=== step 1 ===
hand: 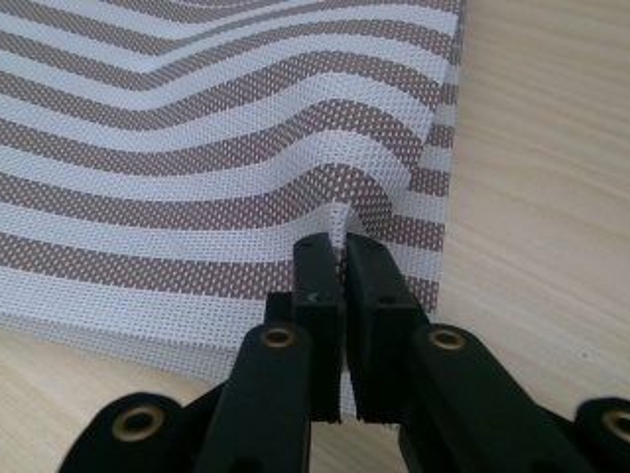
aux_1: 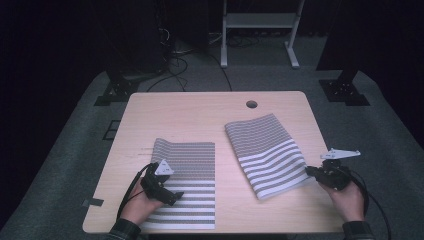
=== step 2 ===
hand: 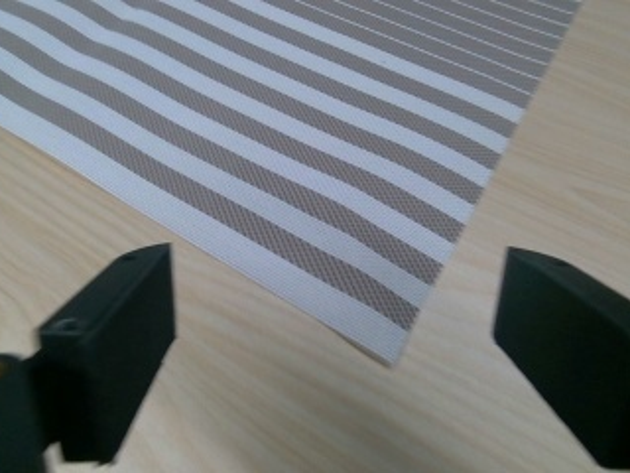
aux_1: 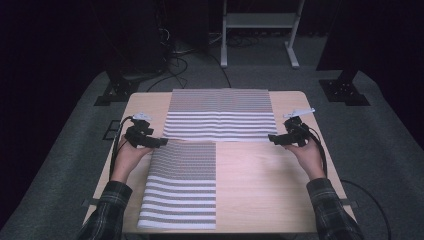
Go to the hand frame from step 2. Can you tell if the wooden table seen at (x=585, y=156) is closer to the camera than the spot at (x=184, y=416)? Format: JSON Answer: {"result": false}
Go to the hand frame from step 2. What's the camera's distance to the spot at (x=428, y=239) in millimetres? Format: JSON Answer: {"result_mm": 190}
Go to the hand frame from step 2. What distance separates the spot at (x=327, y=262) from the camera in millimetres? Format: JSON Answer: {"result_mm": 183}
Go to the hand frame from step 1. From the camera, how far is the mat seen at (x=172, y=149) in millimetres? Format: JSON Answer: {"result_mm": 161}
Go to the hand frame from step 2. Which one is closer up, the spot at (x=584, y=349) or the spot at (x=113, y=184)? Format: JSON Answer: {"result": "spot at (x=584, y=349)"}
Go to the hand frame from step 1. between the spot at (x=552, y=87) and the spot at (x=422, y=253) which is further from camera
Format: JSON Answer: {"result": "spot at (x=552, y=87)"}
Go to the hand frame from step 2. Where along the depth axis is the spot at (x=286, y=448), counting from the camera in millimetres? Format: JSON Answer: {"result_mm": 150}
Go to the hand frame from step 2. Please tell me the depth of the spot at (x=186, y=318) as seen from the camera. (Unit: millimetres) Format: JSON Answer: {"result_mm": 169}
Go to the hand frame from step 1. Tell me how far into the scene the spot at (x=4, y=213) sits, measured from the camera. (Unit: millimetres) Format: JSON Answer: {"result_mm": 138}
